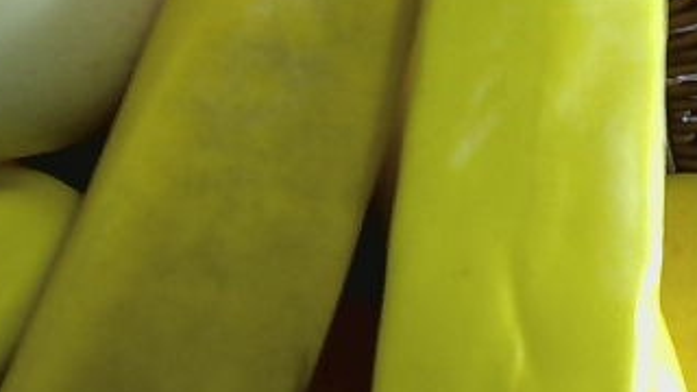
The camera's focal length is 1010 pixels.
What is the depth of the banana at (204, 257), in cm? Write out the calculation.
True size ≈ 3.7 cm
Edges: (83, 204), (333, 313)
Apparent size = √((333 − 83)² + (313 − 204)²) = 273 px
Depth = focal length × true size / apparent size = 1010 × 3.7 / 273 = 13.7 cm
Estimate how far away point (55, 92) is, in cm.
15.0
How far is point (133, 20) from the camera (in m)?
0.150
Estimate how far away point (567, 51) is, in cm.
10.8
